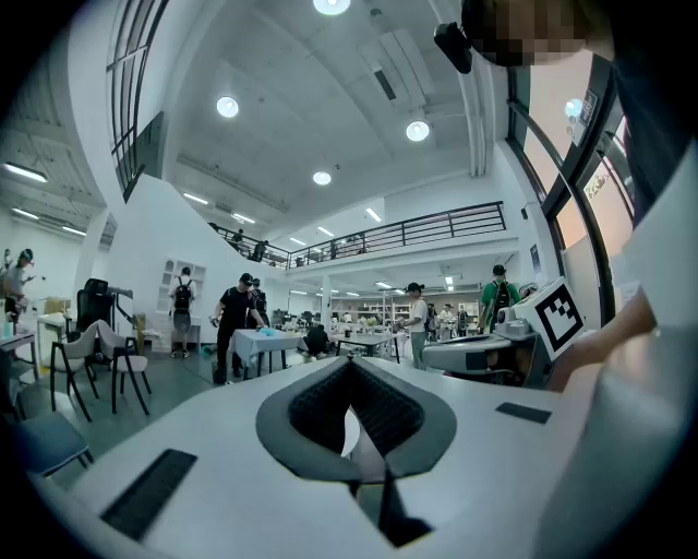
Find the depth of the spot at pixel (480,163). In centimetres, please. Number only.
401.1
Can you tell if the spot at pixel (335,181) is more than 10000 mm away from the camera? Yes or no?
no
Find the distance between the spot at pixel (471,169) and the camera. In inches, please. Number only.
172.3
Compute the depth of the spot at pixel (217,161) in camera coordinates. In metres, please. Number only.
4.775
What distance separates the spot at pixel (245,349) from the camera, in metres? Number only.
1.876
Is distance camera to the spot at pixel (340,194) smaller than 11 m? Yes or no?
yes
